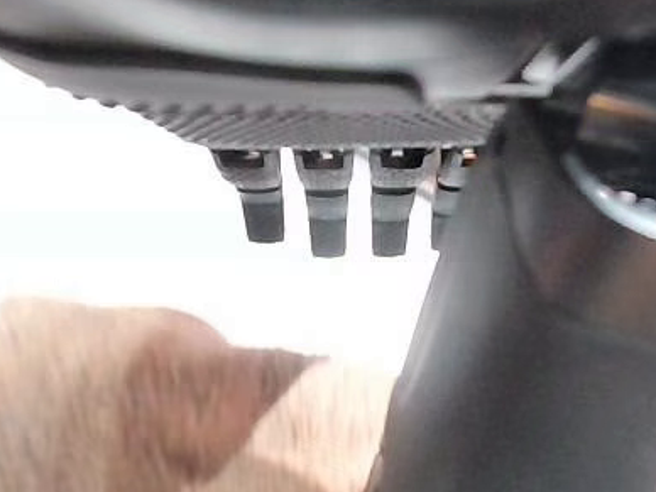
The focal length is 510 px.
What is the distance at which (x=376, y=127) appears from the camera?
3.01 inches

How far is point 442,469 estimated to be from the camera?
0.233 feet

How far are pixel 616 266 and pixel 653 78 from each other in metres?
0.02

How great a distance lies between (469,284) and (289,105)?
3.3 centimetres

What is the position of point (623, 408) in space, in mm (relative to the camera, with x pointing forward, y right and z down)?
(55, 34, 18)

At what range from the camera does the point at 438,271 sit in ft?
0.24

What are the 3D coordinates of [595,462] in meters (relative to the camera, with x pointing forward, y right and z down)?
(0.060, 0.033, 0.027)

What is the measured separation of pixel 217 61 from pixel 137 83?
12mm

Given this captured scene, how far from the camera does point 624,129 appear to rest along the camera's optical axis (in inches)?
2.02

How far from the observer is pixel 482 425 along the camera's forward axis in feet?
0.21

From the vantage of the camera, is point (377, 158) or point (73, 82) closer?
point (73, 82)

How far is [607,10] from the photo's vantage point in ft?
0.15

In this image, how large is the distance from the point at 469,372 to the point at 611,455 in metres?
0.02

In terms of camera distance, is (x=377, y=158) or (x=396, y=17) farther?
(x=377, y=158)

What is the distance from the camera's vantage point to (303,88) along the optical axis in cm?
6.2

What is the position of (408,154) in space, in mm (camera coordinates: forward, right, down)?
(128, 20, -23)

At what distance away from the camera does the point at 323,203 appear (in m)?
0.15

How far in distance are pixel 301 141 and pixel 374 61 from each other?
0.104ft

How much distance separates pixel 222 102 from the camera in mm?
67

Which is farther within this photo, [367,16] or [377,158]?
[377,158]

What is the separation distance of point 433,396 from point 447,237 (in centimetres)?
2.3
